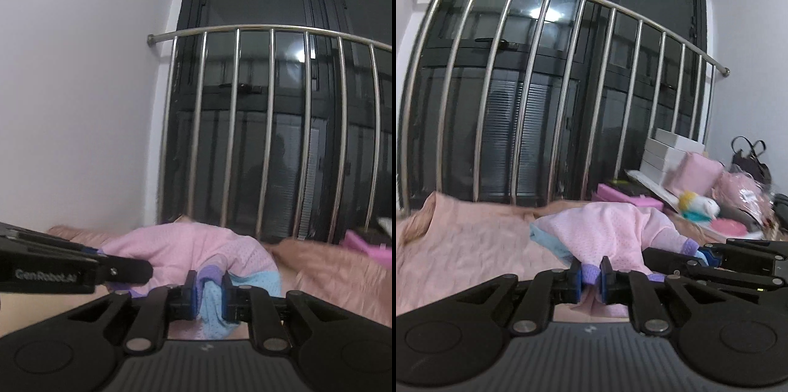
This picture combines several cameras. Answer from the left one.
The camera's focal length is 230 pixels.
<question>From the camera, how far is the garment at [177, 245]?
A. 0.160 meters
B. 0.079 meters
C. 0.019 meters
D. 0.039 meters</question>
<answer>A. 0.160 meters</answer>
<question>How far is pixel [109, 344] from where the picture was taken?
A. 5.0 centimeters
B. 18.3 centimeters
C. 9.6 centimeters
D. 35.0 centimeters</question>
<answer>A. 5.0 centimeters</answer>
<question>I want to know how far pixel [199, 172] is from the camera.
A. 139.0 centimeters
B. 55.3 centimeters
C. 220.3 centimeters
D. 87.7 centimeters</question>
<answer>D. 87.7 centimeters</answer>
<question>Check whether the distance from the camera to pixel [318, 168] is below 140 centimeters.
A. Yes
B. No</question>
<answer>A. Yes</answer>
